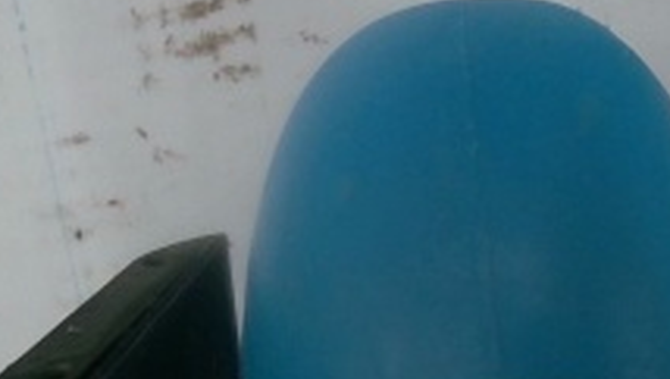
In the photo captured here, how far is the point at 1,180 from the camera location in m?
0.240

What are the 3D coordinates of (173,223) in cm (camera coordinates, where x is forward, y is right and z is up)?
(23.1, -5.1, -1.2)

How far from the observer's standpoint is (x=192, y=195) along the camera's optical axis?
229 mm

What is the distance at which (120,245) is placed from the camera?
235 millimetres

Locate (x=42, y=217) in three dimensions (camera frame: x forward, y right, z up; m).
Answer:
(0.239, -0.094, -0.010)

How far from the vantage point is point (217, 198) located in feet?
0.746

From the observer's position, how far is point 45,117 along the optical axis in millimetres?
235

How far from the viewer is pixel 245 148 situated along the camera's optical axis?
224 millimetres

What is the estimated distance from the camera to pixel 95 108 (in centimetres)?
23.2

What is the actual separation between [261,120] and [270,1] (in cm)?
3.7

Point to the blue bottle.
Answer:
(499, 274)

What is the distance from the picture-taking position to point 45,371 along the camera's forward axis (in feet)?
0.229
